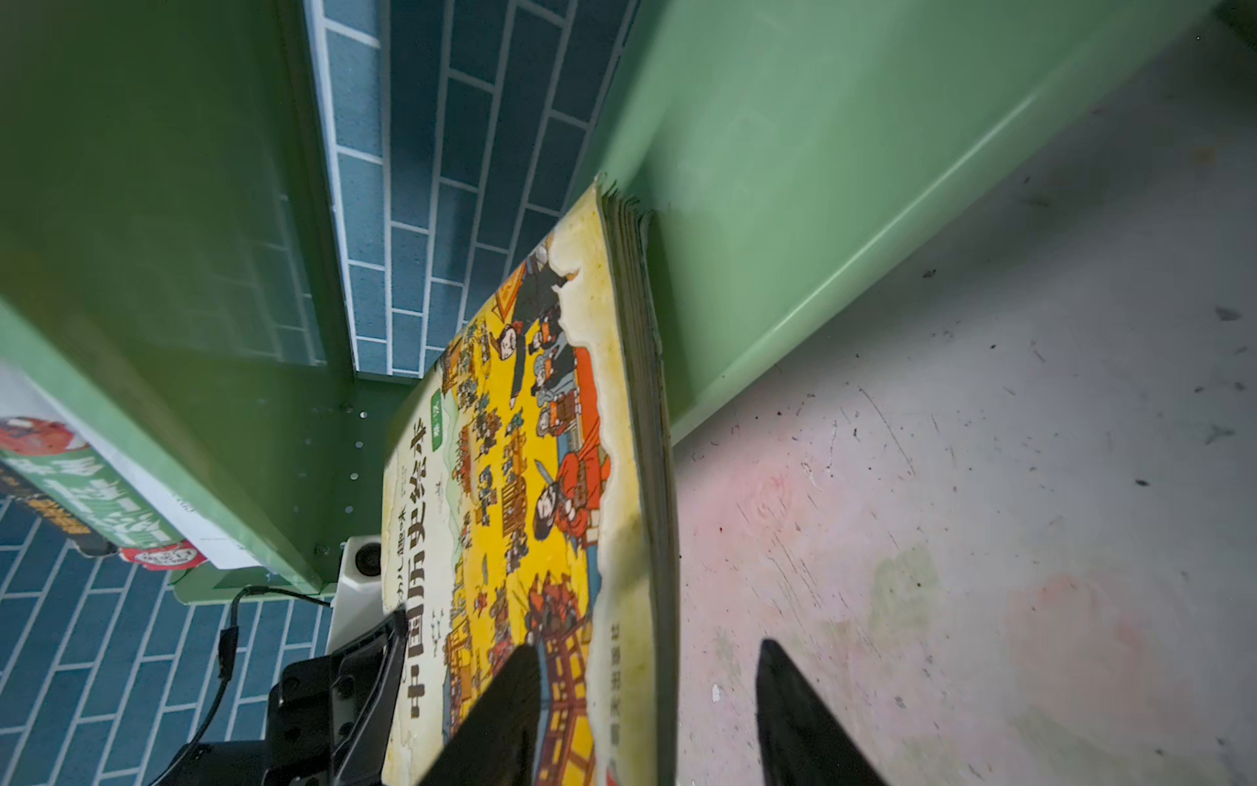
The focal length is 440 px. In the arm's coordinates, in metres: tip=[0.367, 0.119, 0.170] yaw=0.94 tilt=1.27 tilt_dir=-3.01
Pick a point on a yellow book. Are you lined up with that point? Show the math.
Yellow book: pixel (530, 500)
Where the gripper would land if lowered vertically: (656, 661)
Error right in the picture: about -0.056 m
Error up in the picture: about 0.038 m
Picture right, in the arm's axes = (cos(yaw), sin(yaw)) = (cos(0.94), sin(0.94)) = (0.590, 0.808)
Picture up, in the arm's axes = (-sin(yaw), cos(yaw)) = (-0.808, 0.590)
Move = error right * picture right + error up * picture up = -0.056 * (0.590, 0.808) + 0.038 * (-0.808, 0.590) = (-0.064, -0.023) m
New position = tip + move = (0.367, 0.119) + (-0.064, -0.023) = (0.303, 0.096) m
Length of the move = sqrt((-0.064)^2 + (-0.023)^2) = 0.068 m
Lined up (within 0.02 m)? 0.068 >= 0.02, so no
